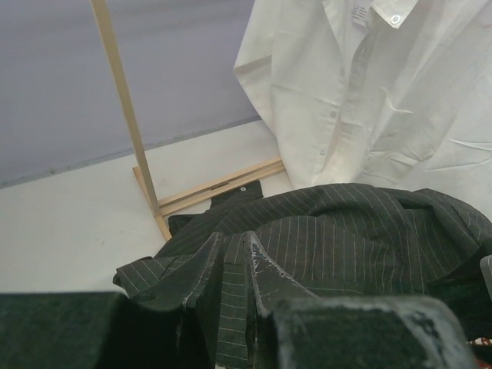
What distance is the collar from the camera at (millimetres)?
378 millimetres
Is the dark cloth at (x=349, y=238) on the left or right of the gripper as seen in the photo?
right
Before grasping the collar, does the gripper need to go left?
nope
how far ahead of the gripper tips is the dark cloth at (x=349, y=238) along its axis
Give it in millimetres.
108 millimetres
